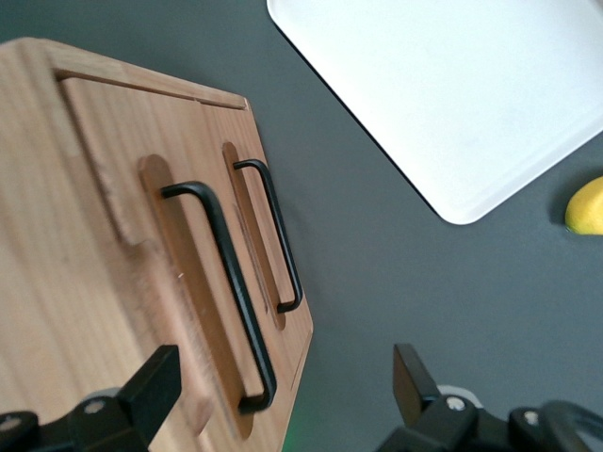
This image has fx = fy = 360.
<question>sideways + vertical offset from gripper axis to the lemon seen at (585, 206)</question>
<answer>Right 32 cm and up 4 cm.</answer>
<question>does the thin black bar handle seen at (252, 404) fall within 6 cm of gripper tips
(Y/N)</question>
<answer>N.</answer>
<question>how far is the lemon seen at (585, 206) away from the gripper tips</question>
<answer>About 41 cm.</answer>
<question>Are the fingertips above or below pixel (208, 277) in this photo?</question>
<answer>Below.</answer>
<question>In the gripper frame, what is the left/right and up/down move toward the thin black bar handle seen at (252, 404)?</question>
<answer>Left 3 cm and down 8 cm.</answer>
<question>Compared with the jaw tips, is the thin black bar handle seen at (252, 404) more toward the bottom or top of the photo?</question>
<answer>Bottom.</answer>
